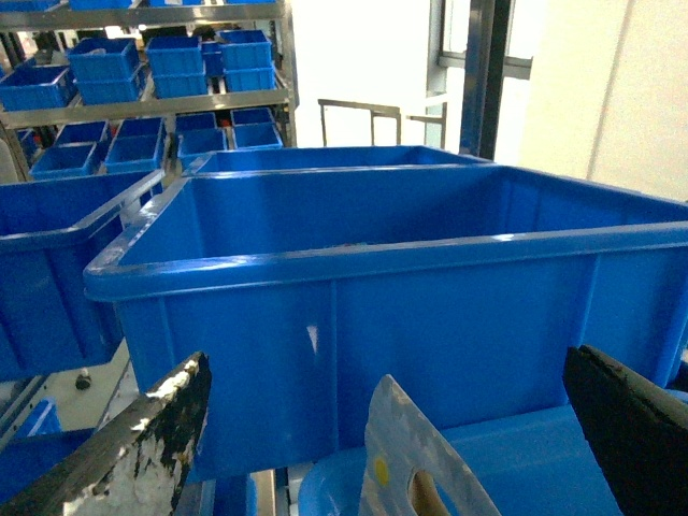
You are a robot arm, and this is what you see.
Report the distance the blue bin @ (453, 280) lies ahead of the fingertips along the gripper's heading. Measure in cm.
In the gripper's forward direction, the gap from the tips to the blue bin @ (453, 280) measures 16.9 cm.
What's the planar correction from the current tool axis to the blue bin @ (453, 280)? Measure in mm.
The in-plane displacement from the gripper axis to the blue bin @ (453, 280) amounts to 57 mm right and 85 mm down.
